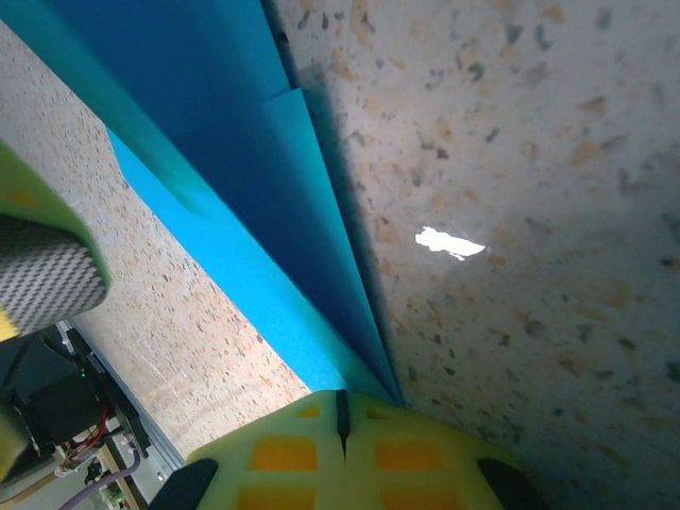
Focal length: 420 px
How far do you reckon the paper at (234,159) is from point (24,64), in inches? Digits only.
7.0
What's the distance to the paper at (234,159) from the camera position, in inches? Digits only.
3.0
Does point (80,232) appear deeper in the image than point (24,64)? Yes or no?
no
What's the 3D distance point (324,432) to point (442,426), in inches? Digits only.
0.8
Estimate how far from the lens point (324,432) is. In inches, please. Digits only.
2.7
